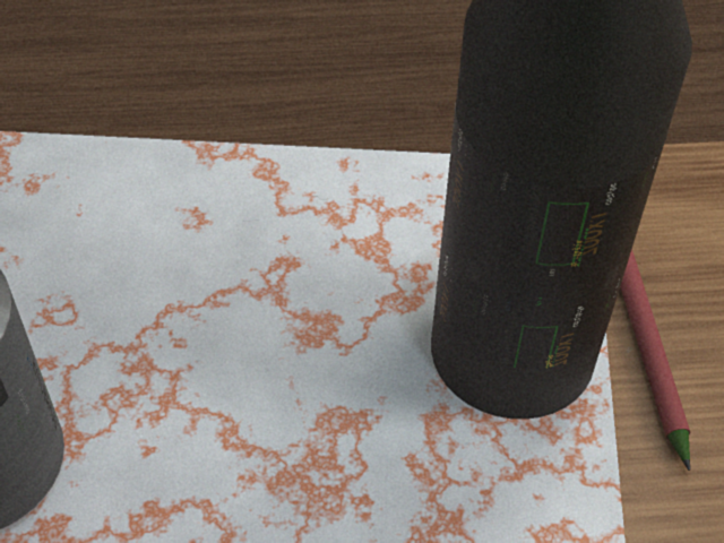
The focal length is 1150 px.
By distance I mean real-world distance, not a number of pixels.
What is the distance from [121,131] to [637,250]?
4.706ft

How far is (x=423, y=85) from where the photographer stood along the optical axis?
1.965 meters

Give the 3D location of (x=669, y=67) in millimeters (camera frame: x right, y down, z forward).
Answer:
(98, -65, 366)

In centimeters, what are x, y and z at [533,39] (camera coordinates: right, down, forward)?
(5.3, -7.2, 35.8)

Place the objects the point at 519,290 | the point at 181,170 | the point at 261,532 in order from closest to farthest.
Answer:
the point at 519,290 → the point at 261,532 → the point at 181,170

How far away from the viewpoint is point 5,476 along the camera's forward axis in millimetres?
444

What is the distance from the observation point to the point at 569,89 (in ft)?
1.181

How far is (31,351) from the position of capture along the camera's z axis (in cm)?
44.2

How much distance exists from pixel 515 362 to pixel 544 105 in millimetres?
142

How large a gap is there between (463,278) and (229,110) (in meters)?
1.514

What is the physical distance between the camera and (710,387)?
522 mm

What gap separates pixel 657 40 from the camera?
358 millimetres

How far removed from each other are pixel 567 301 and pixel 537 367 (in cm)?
4.4

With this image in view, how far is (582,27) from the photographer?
13.79 inches

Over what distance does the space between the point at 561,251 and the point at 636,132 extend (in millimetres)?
58

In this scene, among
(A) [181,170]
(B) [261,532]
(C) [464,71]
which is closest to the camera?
(C) [464,71]

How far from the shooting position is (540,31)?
356 millimetres

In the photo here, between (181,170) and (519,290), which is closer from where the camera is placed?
(519,290)

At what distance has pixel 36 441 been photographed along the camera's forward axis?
0.453 meters

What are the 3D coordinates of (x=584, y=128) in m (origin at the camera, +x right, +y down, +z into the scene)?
(0.071, -0.046, 0.368)

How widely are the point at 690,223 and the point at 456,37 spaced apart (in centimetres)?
151.1

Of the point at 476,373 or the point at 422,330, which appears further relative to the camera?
the point at 422,330

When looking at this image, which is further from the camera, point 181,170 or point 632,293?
point 181,170
